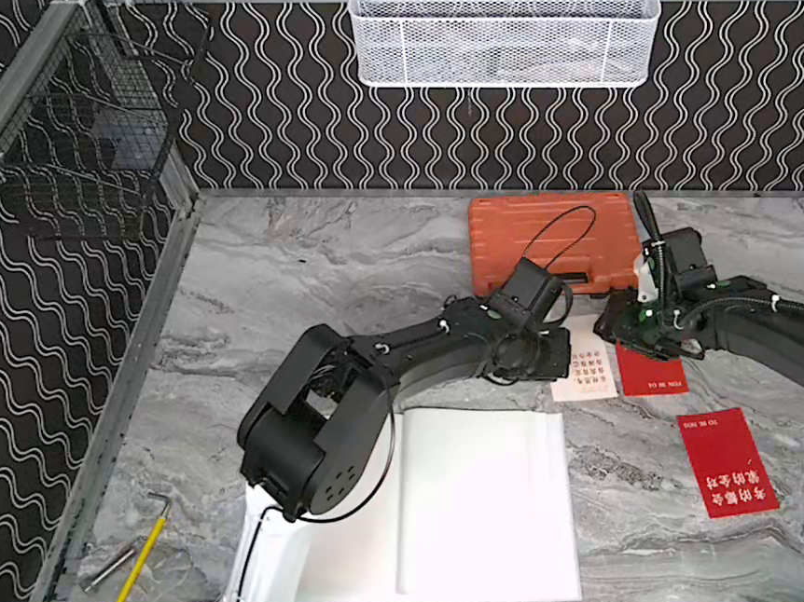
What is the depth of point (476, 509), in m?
0.872
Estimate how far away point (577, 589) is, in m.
0.822
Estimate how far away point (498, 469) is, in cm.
90.6
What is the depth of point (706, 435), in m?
0.949
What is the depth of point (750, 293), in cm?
70.9
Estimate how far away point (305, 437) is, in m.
0.544
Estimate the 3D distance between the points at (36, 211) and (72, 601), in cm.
47.4
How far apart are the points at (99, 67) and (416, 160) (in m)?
0.504
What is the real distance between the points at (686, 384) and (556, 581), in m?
0.338
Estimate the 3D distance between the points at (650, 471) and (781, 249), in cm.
47.2
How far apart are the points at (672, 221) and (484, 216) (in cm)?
33.2
